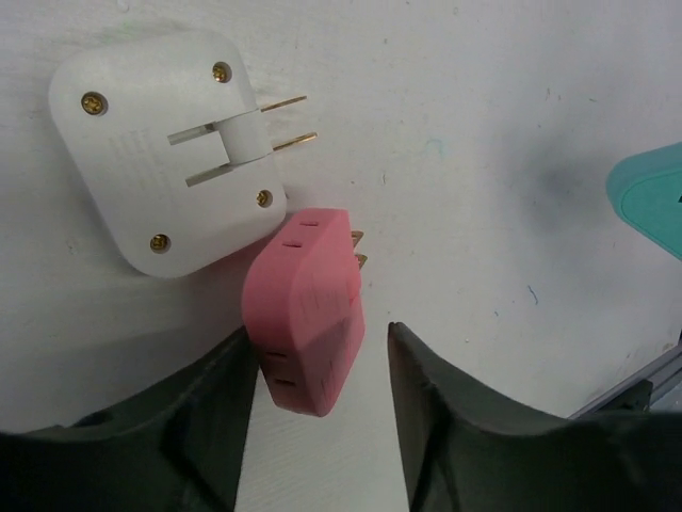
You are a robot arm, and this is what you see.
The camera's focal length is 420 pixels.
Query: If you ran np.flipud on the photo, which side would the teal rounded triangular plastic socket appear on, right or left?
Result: Right
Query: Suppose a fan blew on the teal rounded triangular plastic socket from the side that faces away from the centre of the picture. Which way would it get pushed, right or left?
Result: Left
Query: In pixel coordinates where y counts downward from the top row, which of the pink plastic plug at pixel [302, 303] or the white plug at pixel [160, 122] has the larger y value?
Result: The pink plastic plug
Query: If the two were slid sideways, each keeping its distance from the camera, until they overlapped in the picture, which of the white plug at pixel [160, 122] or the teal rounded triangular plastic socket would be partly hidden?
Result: The teal rounded triangular plastic socket
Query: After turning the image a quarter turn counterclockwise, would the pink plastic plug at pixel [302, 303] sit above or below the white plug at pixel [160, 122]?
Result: Above
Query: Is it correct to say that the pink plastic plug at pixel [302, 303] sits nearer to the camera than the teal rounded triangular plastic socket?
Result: Yes
